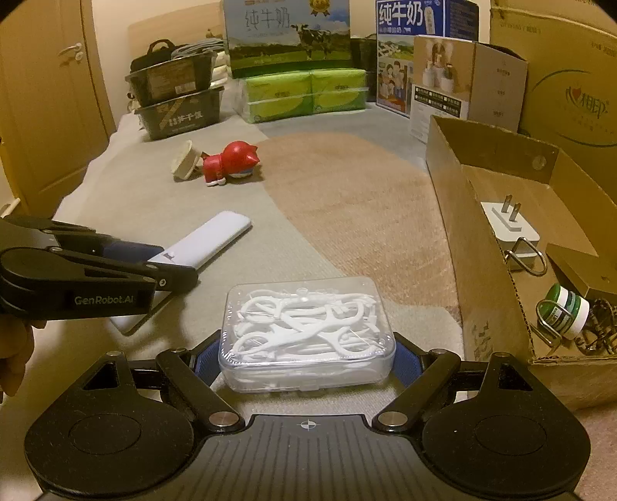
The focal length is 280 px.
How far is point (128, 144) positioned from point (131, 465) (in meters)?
0.714

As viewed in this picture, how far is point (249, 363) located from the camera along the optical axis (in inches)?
4.27

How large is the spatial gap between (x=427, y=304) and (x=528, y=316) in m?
0.082

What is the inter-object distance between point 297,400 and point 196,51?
1.295 meters

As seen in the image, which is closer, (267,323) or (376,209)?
(267,323)

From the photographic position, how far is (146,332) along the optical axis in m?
0.172

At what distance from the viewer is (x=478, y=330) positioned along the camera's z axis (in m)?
0.134

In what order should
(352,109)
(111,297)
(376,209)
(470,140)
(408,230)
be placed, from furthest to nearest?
(352,109), (470,140), (376,209), (408,230), (111,297)

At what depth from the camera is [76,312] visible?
0.099 m

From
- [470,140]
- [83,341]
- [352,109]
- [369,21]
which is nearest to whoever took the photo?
[83,341]

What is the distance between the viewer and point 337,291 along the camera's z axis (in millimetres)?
137

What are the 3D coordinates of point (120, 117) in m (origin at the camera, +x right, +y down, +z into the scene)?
(-1.077, -0.862, 1.248)

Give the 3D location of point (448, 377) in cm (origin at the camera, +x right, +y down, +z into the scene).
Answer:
(4.2, 3.3, 7.4)

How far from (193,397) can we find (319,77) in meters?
0.586

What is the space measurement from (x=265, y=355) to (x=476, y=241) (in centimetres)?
13.4

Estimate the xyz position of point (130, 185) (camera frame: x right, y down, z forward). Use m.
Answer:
(-0.258, -0.118, 0.353)

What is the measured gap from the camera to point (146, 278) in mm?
134

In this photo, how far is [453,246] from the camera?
0.664ft

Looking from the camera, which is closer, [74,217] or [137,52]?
[74,217]

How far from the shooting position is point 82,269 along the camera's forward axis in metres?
0.105

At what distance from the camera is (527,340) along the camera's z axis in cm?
8.2

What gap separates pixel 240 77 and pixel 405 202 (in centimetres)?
45.3

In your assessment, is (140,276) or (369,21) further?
(369,21)
